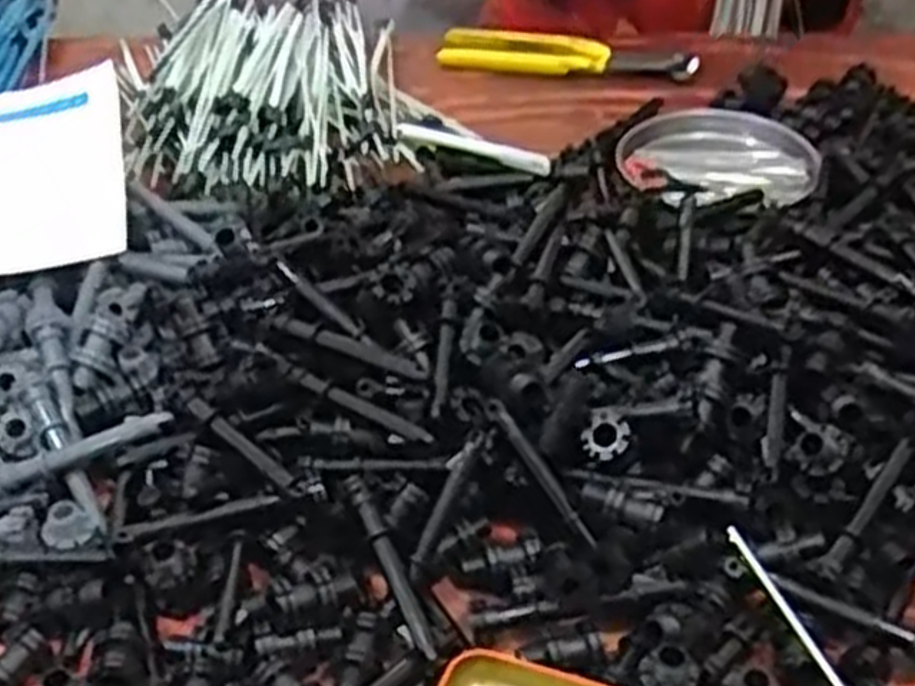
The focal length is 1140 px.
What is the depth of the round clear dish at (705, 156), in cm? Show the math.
Edges: (616, 147), (820, 168)
Actual span parallel to the image plane ≈ 14.2 cm
Span in the image = √((820 - 616)² + (168 - 147)²) = 205 px
Distance = focal length · actual span / span in the image = 1140 · 14.2 / 205 = 79.0 cm
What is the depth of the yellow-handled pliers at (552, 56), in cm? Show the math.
Edges: (438, 48), (701, 63)
Actual span parallel to the image plane ≈ 21.3 cm
Span in the image = √((701 - 438)² + (63 - 48)²) = 263 px
Distance = focal length · actual span / span in the image = 1140 · 21.3 / 263 = 92.3 cm
